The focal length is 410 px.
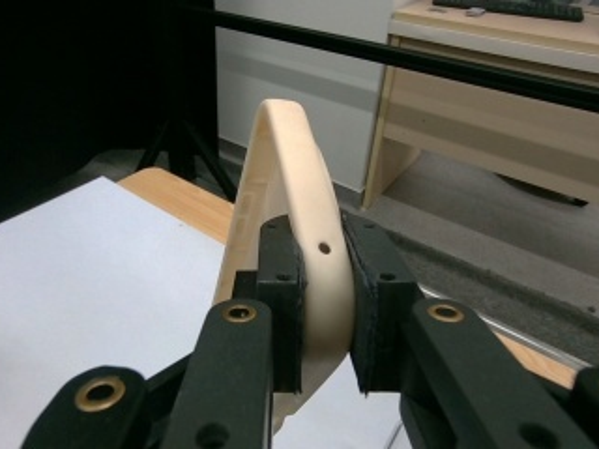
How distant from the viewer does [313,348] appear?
85mm

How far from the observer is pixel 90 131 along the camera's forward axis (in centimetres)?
142.6

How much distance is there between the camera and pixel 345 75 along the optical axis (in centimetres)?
144.2

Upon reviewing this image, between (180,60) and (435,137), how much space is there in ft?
3.10

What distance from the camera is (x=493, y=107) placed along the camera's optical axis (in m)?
1.24

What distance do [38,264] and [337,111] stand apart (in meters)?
1.24

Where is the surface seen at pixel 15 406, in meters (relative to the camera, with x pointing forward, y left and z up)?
(0.349, 0.254, -0.164)

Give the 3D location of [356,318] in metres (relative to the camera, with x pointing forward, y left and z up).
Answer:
(0.085, -0.012, -0.020)

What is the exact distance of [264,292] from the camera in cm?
7.7

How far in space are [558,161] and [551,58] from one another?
307 millimetres

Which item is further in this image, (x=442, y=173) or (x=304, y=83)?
(x=442, y=173)

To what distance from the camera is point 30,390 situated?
362 mm

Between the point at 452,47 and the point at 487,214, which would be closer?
the point at 452,47

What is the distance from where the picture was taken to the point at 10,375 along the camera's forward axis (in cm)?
37.1

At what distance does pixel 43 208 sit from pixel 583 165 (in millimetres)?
1334

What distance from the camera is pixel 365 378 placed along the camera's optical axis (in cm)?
8.2

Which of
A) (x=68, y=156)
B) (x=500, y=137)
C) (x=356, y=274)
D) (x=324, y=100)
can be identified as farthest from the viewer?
(x=324, y=100)

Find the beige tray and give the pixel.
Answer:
[289,204]
